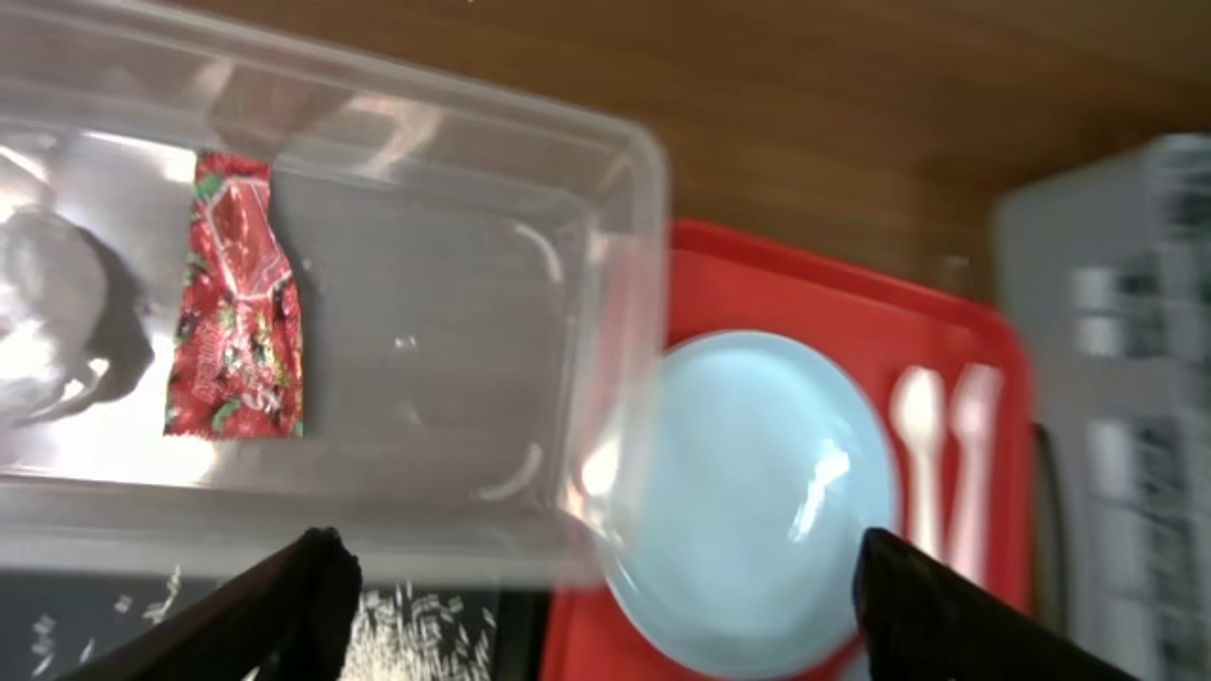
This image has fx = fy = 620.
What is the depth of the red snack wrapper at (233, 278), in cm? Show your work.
Physical size ≈ 13.4 cm
Opposite edges: (233, 156), (233, 437)
Size in pixels = 437 − 156 = 281 px
Distance from the camera = focal length × physical size ÷ size in pixels = 620 × 13.4 ÷ 281 = 29.6 cm
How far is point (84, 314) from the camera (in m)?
0.256
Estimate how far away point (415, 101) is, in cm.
24.7
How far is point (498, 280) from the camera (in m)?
0.328
